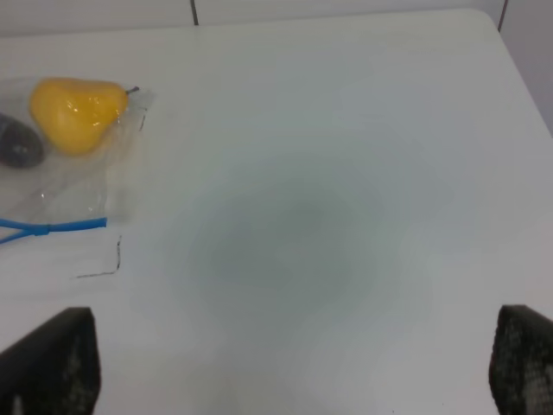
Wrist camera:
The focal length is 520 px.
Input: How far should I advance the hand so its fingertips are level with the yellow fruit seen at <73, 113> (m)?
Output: 0.396
